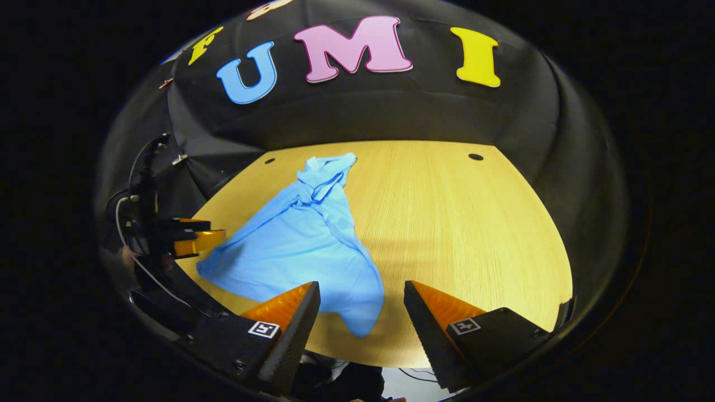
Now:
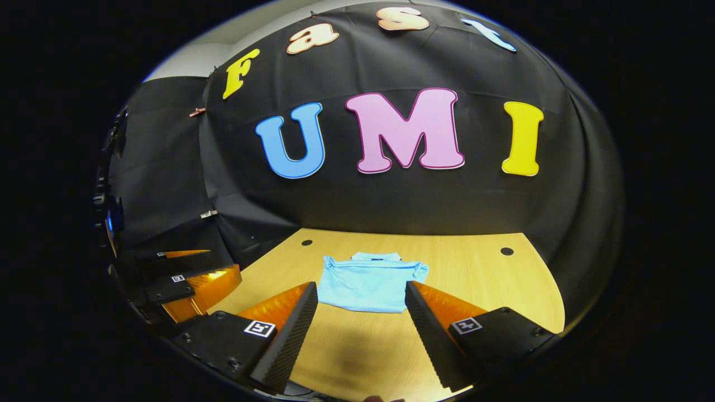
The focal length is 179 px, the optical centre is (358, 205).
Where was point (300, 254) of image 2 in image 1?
[263, 173]
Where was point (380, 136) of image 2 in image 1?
[325, 52]
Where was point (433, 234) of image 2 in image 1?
[391, 139]
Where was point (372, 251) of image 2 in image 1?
[328, 155]
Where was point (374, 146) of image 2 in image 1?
[320, 60]
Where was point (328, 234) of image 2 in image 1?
[290, 150]
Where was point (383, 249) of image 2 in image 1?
[340, 153]
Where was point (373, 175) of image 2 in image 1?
[322, 82]
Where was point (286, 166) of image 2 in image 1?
[243, 93]
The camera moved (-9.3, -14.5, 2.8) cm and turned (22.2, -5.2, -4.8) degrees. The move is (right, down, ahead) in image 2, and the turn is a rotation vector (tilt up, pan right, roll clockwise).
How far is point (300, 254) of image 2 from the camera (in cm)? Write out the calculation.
Same point in image 1: (263, 173)
Lens distortion: too large to triangulate
Estimated depth ≈ 66.7 cm
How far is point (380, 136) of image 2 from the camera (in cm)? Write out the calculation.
Same point in image 1: (325, 52)
Lens distortion: too large to triangulate
Estimated depth ≈ 54.2 cm
